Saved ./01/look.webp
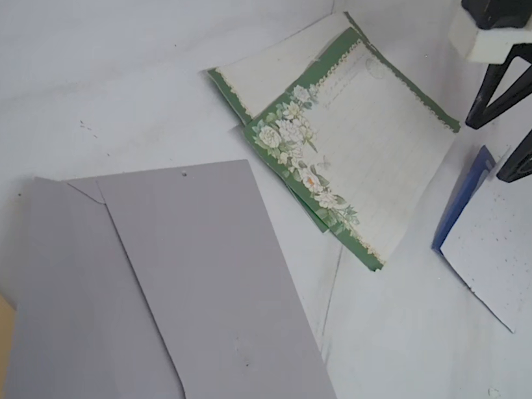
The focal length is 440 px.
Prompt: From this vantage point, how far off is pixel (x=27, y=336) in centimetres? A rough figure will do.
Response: Approx. 19 cm

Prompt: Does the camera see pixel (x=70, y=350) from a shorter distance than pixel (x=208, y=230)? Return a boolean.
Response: True

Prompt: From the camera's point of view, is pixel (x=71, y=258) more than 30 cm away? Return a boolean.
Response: False

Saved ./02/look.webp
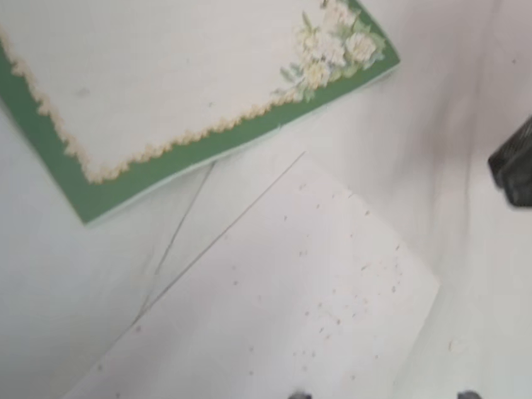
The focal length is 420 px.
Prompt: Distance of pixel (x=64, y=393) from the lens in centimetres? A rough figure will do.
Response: Approx. 15 cm

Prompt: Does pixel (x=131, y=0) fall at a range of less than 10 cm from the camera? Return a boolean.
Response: False

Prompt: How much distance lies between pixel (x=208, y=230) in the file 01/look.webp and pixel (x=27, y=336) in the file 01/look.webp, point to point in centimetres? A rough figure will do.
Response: Approx. 10 cm

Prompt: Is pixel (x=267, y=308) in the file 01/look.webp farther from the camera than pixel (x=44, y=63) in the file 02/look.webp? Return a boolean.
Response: True

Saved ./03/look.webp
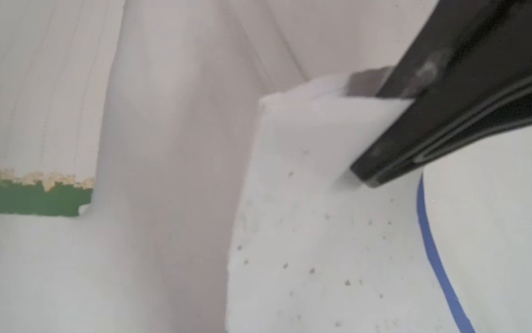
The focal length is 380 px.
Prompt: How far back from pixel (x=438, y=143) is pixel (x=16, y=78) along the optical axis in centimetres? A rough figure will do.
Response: Approx. 5 cm

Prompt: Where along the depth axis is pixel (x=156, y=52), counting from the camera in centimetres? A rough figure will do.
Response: Approx. 16 cm

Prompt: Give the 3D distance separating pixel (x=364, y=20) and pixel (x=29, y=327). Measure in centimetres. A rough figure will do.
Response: Approx. 19 cm

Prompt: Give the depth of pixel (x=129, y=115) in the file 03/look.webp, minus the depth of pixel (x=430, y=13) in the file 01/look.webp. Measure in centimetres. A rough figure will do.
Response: -33 cm

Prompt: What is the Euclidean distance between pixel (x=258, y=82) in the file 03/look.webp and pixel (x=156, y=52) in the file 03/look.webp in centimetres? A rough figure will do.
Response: Approx. 4 cm

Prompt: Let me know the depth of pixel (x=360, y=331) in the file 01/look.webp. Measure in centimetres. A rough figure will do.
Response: Approx. 26 cm

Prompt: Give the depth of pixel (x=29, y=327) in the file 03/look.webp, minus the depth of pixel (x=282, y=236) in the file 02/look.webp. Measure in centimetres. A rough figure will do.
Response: -8 cm

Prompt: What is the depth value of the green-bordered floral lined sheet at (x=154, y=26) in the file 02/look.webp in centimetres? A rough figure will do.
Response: Approx. 20 cm

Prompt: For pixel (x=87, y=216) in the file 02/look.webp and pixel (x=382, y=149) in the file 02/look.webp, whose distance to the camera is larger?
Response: Pixel (x=382, y=149) in the file 02/look.webp

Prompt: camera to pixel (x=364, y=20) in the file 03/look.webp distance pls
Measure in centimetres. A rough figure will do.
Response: Approx. 21 cm

